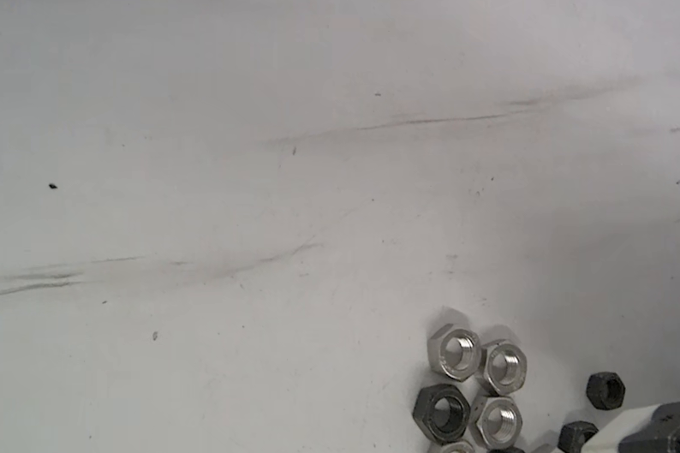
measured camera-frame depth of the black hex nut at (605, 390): 0.310 m
